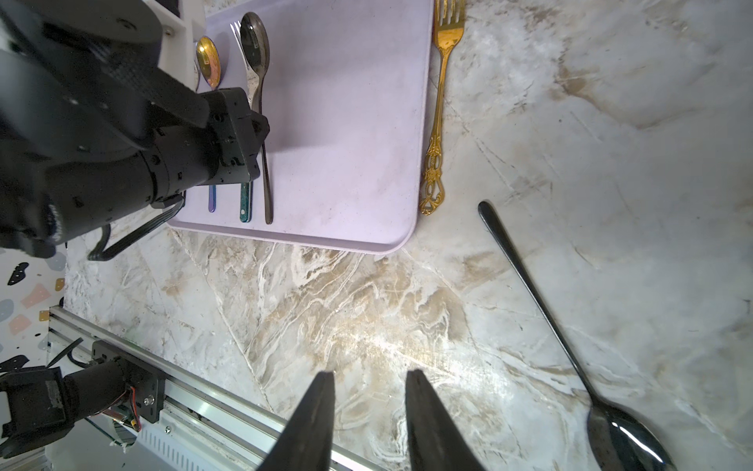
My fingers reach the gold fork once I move 62 millimetres to the right, 136 millimetres up and 223 millimetres forward.
